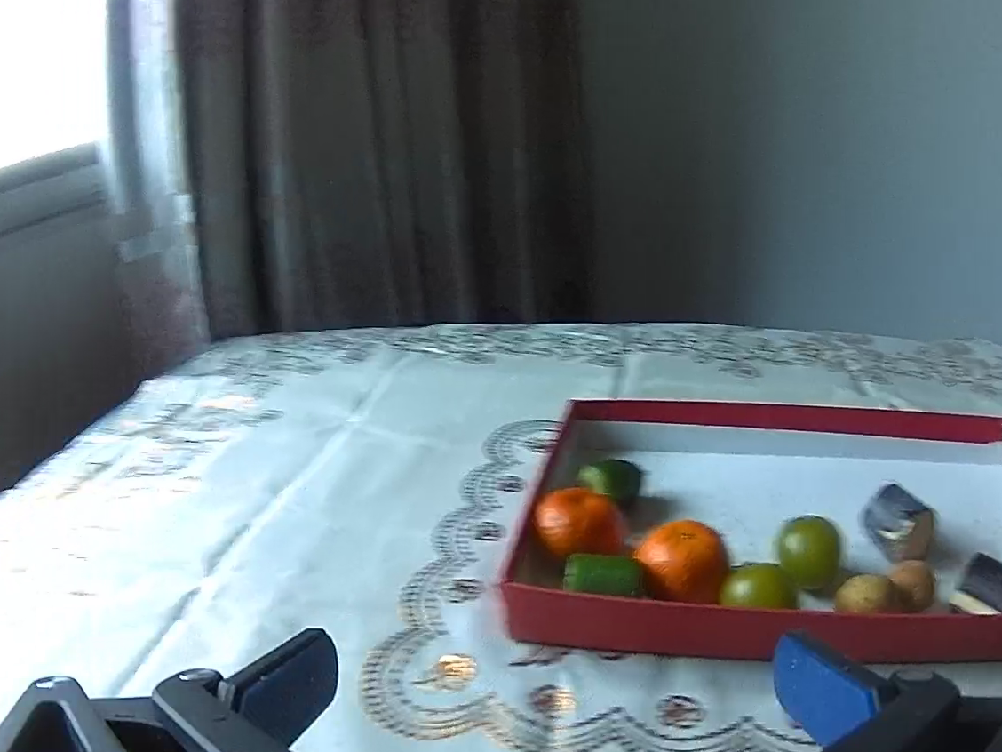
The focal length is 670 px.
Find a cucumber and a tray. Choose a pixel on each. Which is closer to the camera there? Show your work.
Cucumber: pixel (586, 570), depth ≈ 28.0 cm
Tray: pixel (740, 469), depth ≈ 40.2 cm
Compare the depths: 28.0 < 40.2
Closer: cucumber
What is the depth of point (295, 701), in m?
0.117
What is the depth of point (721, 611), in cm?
25.1
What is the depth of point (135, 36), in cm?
56.2
